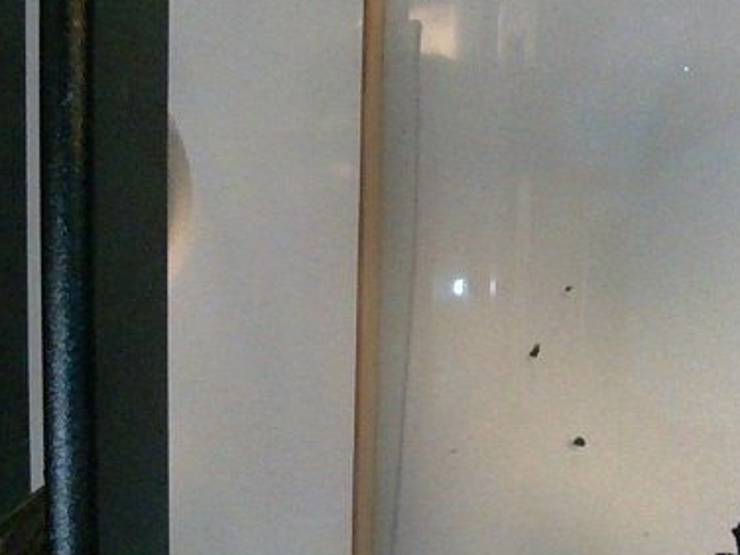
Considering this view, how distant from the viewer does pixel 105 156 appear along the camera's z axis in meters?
0.08

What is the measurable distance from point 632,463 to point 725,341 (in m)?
0.04

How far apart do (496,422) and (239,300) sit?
0.10 m

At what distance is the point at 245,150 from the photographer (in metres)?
0.17

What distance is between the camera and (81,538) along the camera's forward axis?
0.253ft

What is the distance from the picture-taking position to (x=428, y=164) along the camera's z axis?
0.800ft

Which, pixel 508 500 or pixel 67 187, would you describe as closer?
pixel 67 187

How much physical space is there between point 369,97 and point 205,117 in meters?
0.09

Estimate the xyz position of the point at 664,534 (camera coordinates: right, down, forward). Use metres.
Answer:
(0.081, 0.071, 0.212)

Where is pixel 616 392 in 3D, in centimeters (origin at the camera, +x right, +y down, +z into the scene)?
(6.9, 3.2, 21.9)

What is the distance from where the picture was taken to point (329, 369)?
0.21 meters

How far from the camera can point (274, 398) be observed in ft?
0.60

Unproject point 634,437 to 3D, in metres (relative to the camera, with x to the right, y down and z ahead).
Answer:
(0.073, 0.044, 0.217)

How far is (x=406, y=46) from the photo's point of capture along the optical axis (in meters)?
0.25

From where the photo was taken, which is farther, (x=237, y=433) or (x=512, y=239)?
(x=512, y=239)

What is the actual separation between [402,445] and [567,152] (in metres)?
0.10

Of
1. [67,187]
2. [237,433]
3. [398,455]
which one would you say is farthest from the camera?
[398,455]

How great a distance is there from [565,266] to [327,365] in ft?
0.24

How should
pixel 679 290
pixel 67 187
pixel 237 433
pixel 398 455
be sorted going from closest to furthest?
pixel 67 187
pixel 237 433
pixel 679 290
pixel 398 455

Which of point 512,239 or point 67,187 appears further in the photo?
point 512,239

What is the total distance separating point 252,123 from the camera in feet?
0.57

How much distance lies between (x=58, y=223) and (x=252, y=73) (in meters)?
0.10

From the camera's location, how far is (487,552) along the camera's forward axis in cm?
23.1
